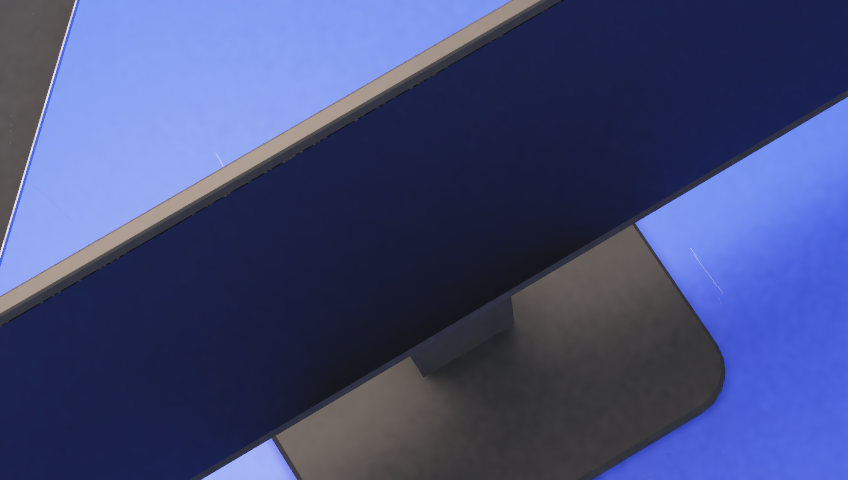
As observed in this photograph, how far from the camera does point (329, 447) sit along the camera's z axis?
5.730 feet

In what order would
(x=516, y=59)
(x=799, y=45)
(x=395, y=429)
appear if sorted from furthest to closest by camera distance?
(x=395, y=429)
(x=799, y=45)
(x=516, y=59)

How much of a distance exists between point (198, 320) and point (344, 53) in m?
0.373

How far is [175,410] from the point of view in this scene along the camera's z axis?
5.150 ft

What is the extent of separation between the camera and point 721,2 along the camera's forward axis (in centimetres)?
151.5

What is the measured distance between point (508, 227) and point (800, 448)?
231 mm

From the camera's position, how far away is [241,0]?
185.0cm

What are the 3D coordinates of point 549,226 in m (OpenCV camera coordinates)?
(0.060, -0.006, 1.637)

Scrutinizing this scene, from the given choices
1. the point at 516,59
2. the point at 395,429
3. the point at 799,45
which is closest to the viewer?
the point at 516,59

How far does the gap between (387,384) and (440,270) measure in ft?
0.538

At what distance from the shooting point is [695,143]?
5.420 ft

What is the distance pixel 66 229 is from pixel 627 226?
31.1 centimetres

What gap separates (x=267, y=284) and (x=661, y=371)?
317 millimetres

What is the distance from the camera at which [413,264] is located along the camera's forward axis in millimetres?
1580

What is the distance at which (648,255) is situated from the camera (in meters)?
1.772

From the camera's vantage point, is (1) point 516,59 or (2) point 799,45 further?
(2) point 799,45

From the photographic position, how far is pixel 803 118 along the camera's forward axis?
171.0 centimetres

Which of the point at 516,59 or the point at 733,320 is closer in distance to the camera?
the point at 516,59

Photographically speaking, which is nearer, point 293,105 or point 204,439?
point 204,439

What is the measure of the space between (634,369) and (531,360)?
53mm

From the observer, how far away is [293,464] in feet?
5.724

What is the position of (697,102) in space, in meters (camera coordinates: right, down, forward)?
(0.129, -0.065, 1.605)

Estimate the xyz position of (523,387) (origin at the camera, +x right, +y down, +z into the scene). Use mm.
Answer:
(51, 76, 1751)
